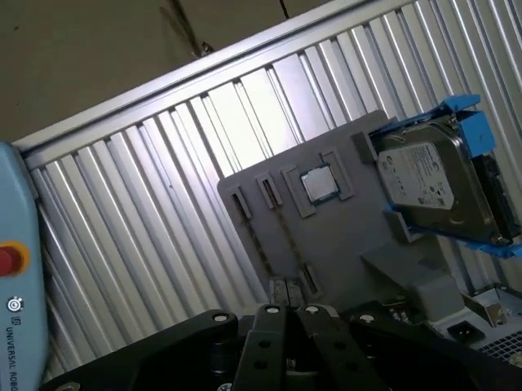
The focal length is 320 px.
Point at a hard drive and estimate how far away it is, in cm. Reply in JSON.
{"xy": [444, 187], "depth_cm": 25.1}
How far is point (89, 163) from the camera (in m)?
0.358
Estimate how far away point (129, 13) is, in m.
1.084
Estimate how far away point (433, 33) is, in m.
0.360
